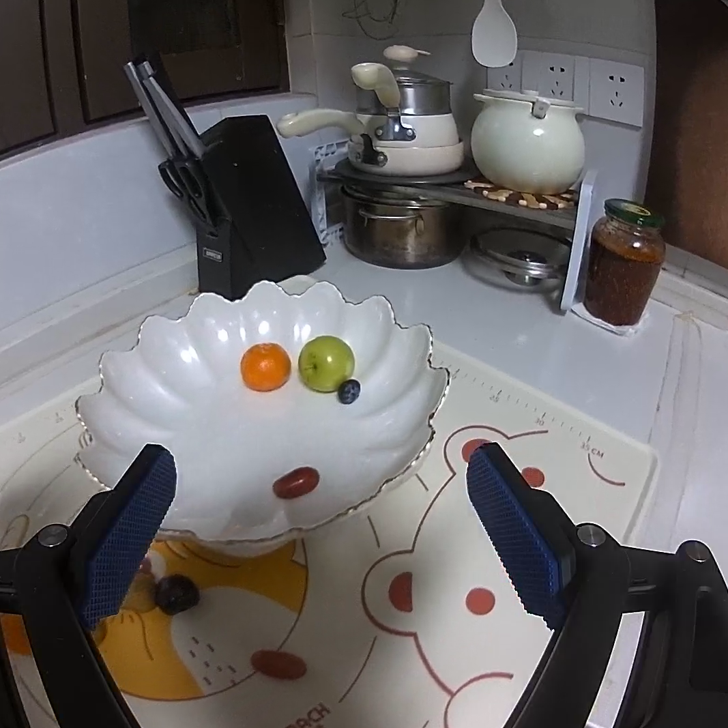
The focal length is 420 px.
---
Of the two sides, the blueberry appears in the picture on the left.
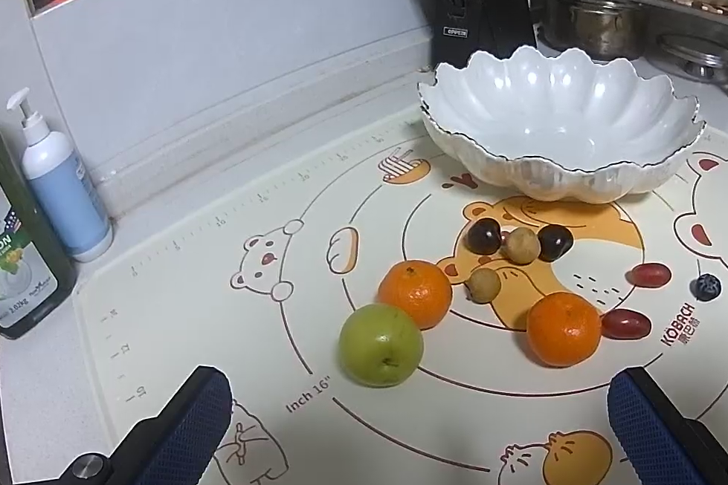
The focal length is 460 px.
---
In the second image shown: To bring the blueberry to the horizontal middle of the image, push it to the left.
